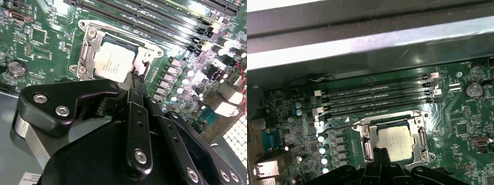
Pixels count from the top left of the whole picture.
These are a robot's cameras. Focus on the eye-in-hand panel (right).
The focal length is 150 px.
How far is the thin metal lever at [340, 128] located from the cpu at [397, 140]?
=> ~7.4 cm
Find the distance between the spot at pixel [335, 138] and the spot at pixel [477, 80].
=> ~20.2 cm
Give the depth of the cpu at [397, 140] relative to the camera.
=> ~19.2 cm
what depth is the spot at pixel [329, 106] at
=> ~19.6 cm
